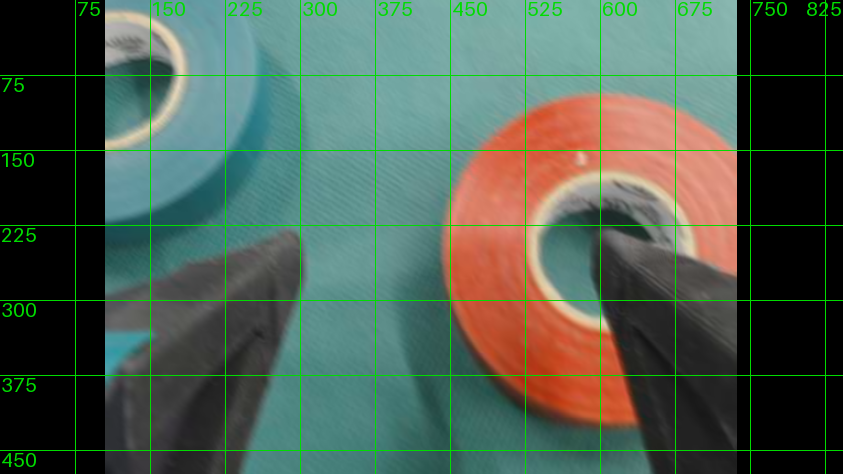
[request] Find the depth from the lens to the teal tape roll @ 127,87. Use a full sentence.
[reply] Relative to the camera, the teal tape roll @ 127,87 sits at a depth of 0.221 metres.
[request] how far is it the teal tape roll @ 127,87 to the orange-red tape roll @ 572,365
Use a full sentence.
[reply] The vector from the teal tape roll @ 127,87 to the orange-red tape roll @ 572,365 has a length of 0.133 metres.
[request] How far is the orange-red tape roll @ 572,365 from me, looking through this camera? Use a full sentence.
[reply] Seen from the camera, the orange-red tape roll @ 572,365 lies at a depth of 0.179 metres.
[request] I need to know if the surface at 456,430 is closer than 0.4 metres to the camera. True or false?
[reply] True.
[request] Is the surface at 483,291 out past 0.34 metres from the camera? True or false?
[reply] False.
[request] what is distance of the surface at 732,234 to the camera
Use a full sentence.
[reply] In this image, the depth of the surface at 732,234 is roughly 0.186 metres.
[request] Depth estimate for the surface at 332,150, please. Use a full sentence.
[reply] In camera coordinates, the surface at 332,150 has a depth of 0.215 metres.
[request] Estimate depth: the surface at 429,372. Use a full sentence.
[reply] The camera is separated from the surface at 429,372 by 0.198 metres.
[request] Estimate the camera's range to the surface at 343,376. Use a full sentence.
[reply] The surface at 343,376 sits 0.198 metres from the camera.
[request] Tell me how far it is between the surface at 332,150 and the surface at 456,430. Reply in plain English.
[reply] Straight-line distance, the surface at 332,150 to the surface at 456,430: 0.075 metres.
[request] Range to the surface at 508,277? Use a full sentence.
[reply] Seen from the camera, the surface at 508,277 lies at a depth of 0.185 metres.
